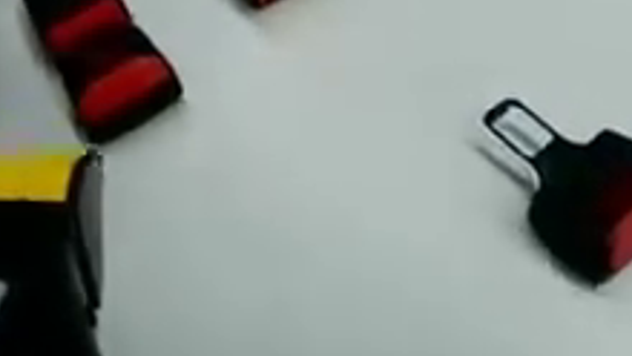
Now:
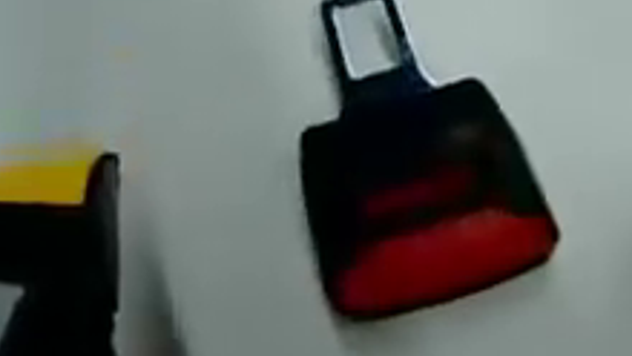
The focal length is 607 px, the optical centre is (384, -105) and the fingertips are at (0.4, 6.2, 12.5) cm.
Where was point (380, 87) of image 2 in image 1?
[554, 151]
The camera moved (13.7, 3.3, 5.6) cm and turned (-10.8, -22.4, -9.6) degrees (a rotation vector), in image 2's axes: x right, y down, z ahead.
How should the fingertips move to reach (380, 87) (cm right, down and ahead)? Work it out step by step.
In image 1: (554, 151)
Lens distortion: large, but it mostly cancels out here
With the camera's turn undone = (554, 151) rotated by (10.8, 22.4, 9.6) degrees = (787, 108)
Parallax in x = 787 − 380 = 407 px
Pixels from centre = 787 − 384 = 403 px
Depth = (focal length × move right − pixels from centre × move ahead) ÷ parallax = (607 × 13.7 − 403 × 5.6) ÷ 407 = (8315.9 − 2256.8) ÷ 407 = 6059.1 ÷ 407 = 14.9 cm
Right of the camera ≈ -0.1 cm
Down from the camera ≈ 4.9 cm
From the fingertips = (right, down, depth) − fingertips = (-0.1, 4.9, 14.9) − (0.4, 6.2, 12.5) = (-0.5, -1.3, 2.4) cm
Would the fingertips close on that exact spot? no
